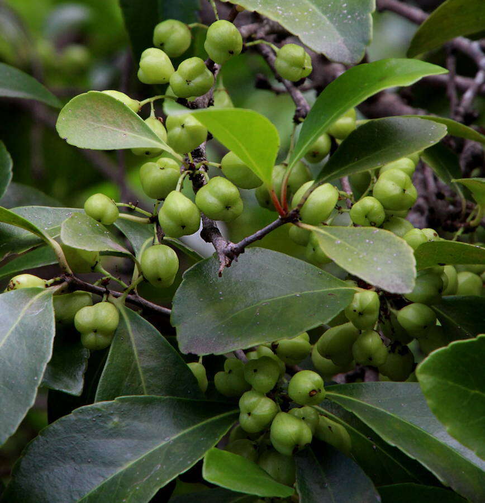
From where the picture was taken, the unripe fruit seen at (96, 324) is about twenty-three centimetres away.
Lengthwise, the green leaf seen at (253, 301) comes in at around four centimetres.
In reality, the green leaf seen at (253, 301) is two centimetres wide.
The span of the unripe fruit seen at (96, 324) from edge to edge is one centimetre.
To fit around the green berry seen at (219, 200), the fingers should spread one centimetre.
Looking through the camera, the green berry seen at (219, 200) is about twenty-three centimetres away.
